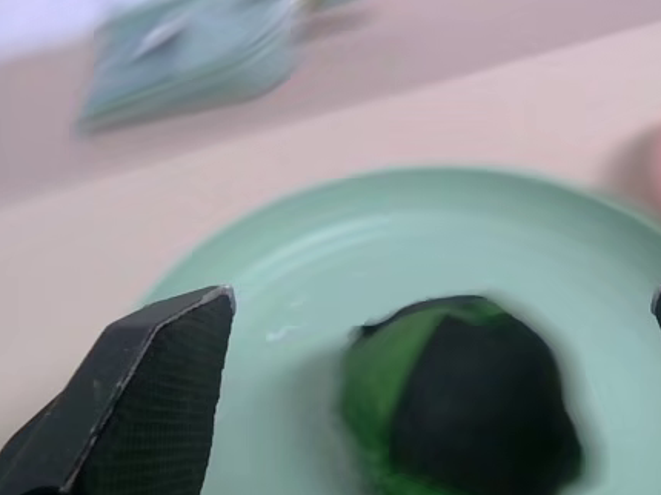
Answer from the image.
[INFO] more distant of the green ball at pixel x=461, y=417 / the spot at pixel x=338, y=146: the spot at pixel x=338, y=146
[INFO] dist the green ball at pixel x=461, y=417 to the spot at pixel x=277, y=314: 9.5 cm
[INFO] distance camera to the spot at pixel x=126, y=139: 32.7 cm
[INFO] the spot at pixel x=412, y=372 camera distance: 13.1 cm
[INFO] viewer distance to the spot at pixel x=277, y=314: 20.9 cm
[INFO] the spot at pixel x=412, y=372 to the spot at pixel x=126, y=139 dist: 24.7 cm
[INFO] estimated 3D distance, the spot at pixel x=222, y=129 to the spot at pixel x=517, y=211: 16.5 cm
